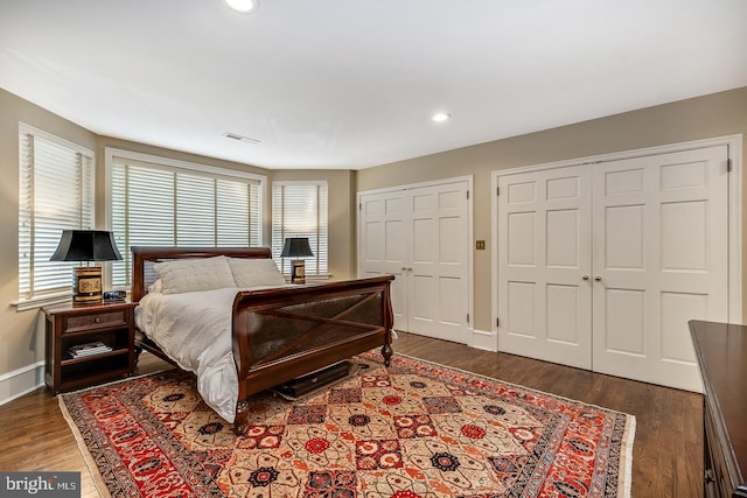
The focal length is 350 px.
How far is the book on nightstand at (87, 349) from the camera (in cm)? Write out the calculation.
Edge pixels: (68, 354), (111, 347)
Physical span: about 35.8 cm
Span in the image = sqrt((111 - 68)^2 + (354 - 347)^2) = 44 px
Depth = focal length * physical span / span in the image = 350 * 35.8 / 44 = 284.8 cm
